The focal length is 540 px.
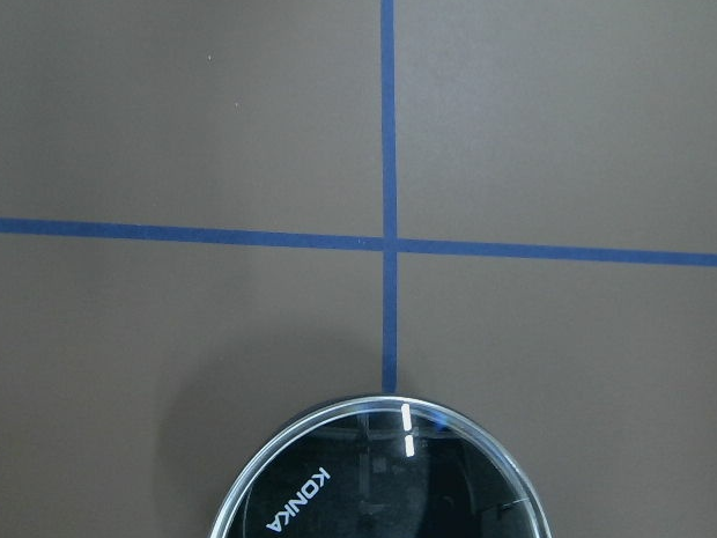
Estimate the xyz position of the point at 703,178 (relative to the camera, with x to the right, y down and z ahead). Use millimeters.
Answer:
(271, -71, 423)

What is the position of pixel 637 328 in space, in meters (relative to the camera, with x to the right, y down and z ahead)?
(0.205, 0.043, 0.396)

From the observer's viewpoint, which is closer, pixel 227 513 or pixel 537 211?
pixel 227 513

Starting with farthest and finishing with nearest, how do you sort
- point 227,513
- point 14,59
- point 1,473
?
point 14,59 > point 1,473 > point 227,513

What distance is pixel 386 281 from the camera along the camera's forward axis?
37.6 cm

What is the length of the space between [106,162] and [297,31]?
0.166 m

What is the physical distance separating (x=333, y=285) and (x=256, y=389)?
8.6 cm

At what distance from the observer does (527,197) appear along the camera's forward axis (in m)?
0.401

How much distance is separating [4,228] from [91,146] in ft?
0.254

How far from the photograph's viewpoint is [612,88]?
0.425 m

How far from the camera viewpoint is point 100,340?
1.128 feet

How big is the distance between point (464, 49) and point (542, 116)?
0.260 feet

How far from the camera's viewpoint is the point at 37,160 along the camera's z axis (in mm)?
357

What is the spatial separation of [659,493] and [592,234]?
18.9cm

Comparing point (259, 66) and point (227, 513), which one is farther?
point (259, 66)

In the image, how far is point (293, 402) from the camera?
1.160 feet

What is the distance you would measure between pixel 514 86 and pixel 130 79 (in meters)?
0.282

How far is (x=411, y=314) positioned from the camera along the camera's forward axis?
37.5 cm

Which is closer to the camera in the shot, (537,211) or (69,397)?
(69,397)

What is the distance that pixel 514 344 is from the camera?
38.1 centimetres

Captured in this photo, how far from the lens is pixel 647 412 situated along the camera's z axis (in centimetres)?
38.6

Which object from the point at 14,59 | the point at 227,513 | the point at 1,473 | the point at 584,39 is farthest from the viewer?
the point at 584,39

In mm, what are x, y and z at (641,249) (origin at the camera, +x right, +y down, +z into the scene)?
(213, -15, 406)
